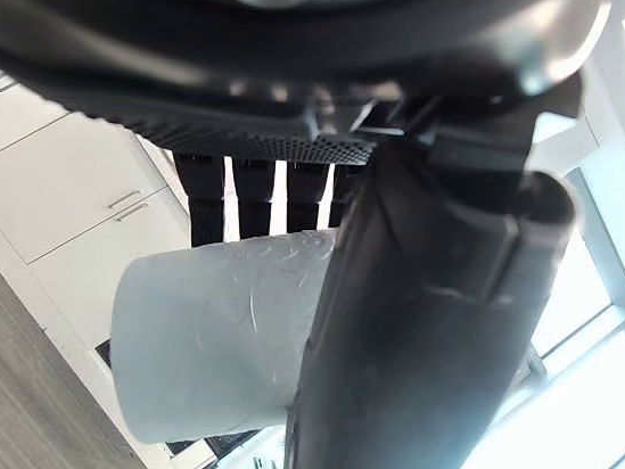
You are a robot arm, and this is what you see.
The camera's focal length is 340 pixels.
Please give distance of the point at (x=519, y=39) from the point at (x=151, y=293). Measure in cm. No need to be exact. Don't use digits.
ten centimetres
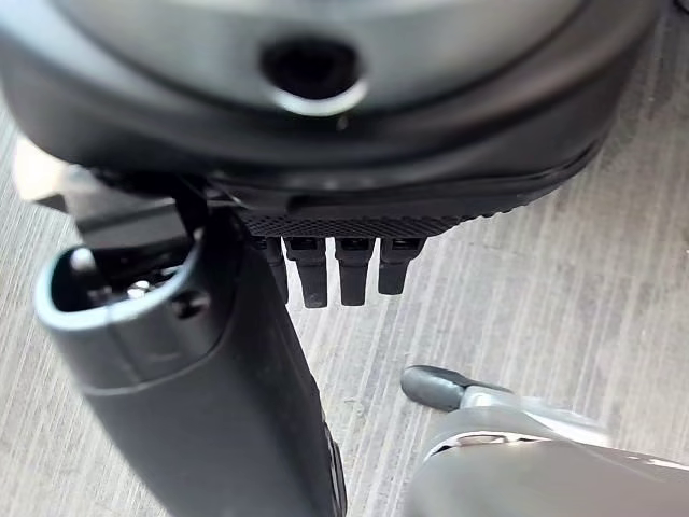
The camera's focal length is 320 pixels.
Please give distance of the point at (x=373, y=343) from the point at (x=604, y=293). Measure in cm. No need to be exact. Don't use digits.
forty centimetres
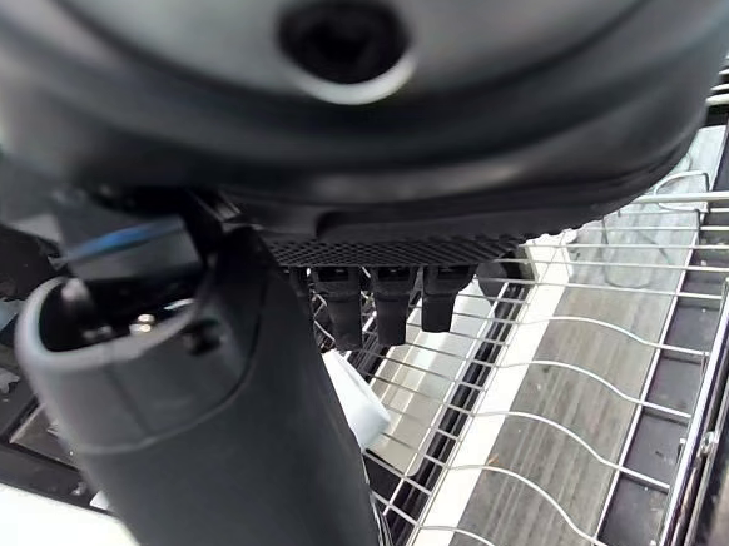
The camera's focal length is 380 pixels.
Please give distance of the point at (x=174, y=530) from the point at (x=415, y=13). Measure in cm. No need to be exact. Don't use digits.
seven centimetres
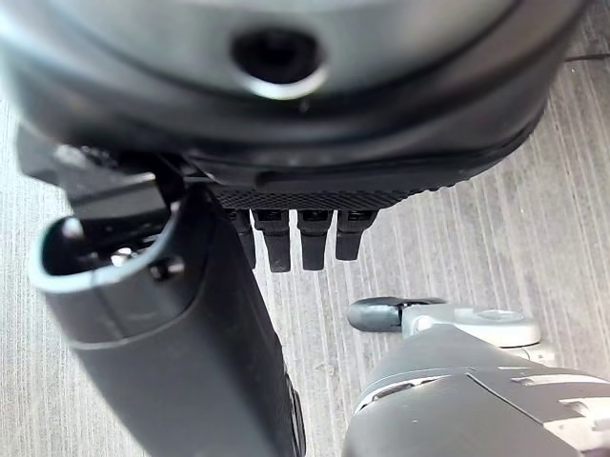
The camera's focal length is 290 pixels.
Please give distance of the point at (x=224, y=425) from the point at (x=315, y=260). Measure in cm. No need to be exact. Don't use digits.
eleven centimetres
